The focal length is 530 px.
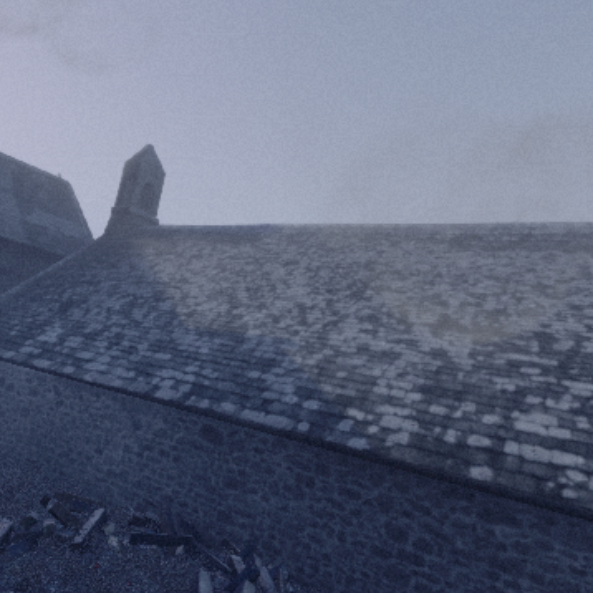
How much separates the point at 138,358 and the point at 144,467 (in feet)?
9.40

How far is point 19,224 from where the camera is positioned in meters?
22.4

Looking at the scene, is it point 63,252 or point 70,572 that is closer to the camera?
point 70,572

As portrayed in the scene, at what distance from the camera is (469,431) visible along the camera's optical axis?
9.77 meters

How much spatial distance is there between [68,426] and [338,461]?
25.5 feet

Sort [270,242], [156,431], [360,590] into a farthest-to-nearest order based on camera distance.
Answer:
[270,242], [156,431], [360,590]

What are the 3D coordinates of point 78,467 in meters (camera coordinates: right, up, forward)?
(-5.57, -4.30, 13.52)

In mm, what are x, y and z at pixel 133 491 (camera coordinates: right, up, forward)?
(-3812, -4430, 12499)

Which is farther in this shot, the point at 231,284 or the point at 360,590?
the point at 231,284

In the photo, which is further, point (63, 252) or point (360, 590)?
point (63, 252)

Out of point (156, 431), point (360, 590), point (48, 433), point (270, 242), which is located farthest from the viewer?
point (270, 242)

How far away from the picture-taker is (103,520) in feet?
35.9

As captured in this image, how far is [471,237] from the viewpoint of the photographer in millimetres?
16042

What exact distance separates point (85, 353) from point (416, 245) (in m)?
10.2

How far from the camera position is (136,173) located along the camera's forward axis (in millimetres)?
23347

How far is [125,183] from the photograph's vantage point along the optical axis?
23.6 meters

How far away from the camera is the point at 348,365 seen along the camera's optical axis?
1194cm

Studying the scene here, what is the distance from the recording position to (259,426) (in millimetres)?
10985

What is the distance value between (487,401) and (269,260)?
895 cm

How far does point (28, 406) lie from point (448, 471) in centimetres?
1167

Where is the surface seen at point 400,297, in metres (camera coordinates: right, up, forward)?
(2.56, 0.05, 13.92)

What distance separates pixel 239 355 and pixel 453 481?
19.0 ft

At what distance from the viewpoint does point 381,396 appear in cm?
1092
